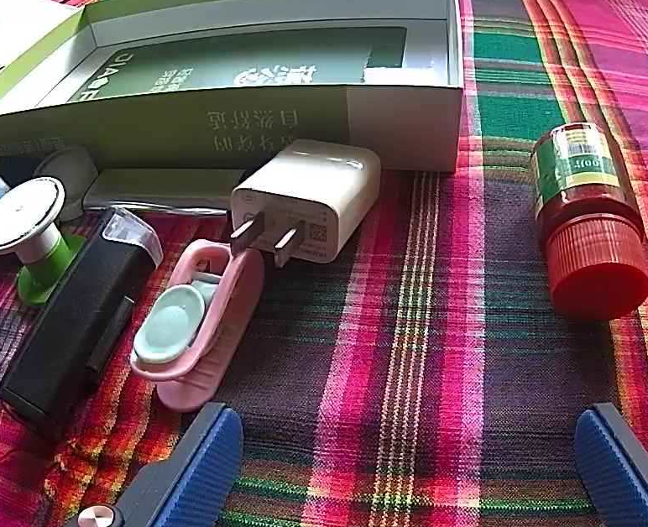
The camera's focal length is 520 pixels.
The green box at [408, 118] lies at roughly 16 cm from the camera.
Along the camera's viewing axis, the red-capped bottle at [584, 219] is 12 cm out.
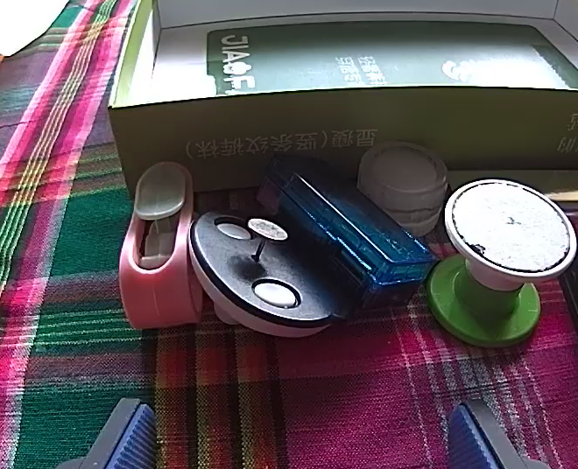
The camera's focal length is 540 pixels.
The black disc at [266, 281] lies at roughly 13 cm from the camera.
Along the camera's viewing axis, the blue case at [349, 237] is 14 cm out.
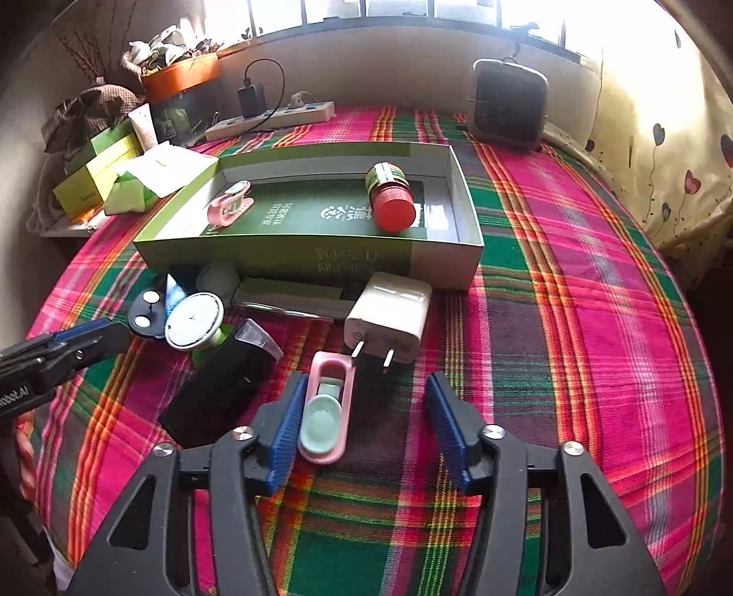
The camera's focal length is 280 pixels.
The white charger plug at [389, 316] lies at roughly 12 cm from the camera.
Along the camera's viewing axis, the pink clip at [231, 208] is 21 cm out.
